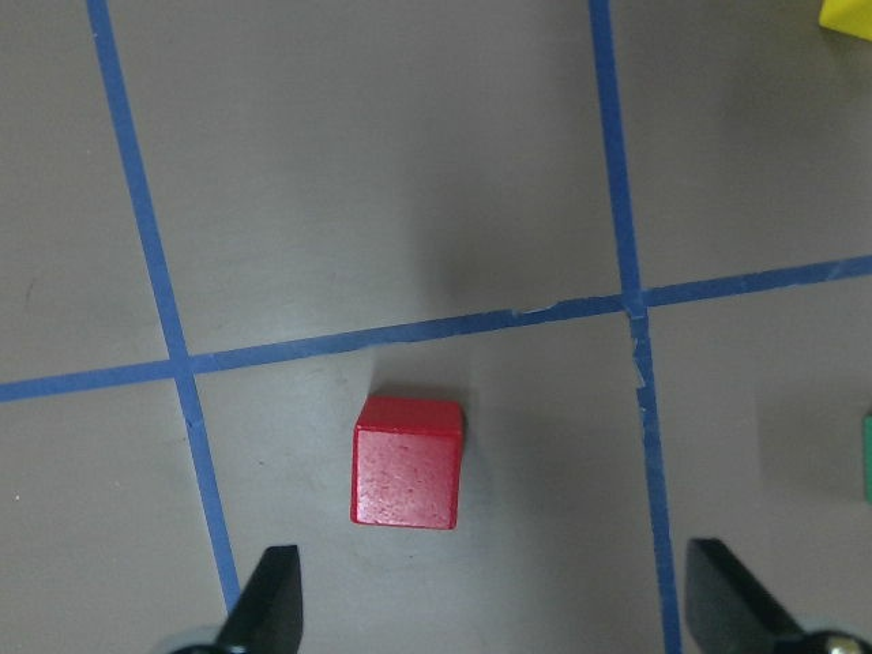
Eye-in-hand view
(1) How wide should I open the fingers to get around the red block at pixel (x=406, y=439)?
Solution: 0.048 m
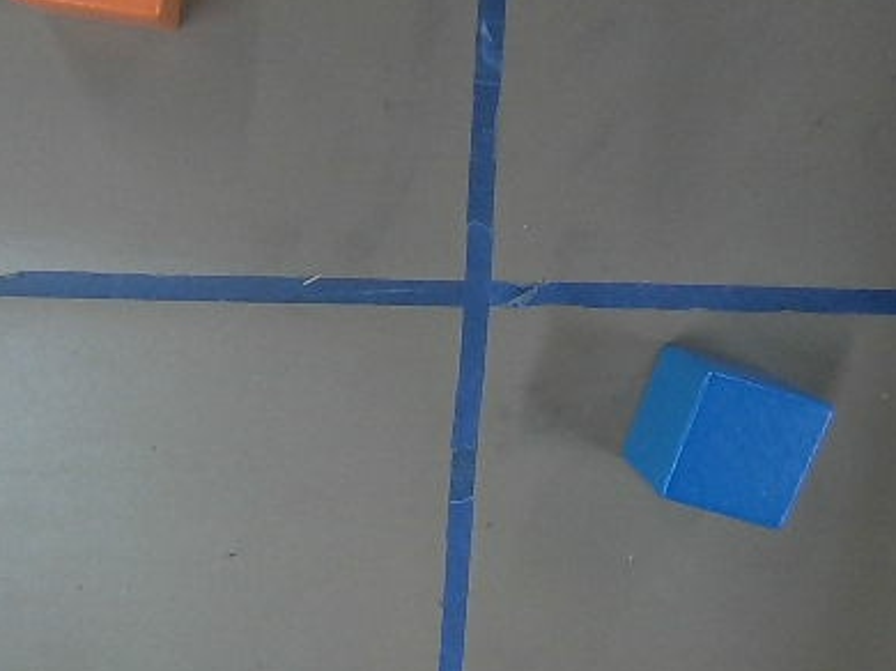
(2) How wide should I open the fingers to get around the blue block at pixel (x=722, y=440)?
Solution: 0.064 m
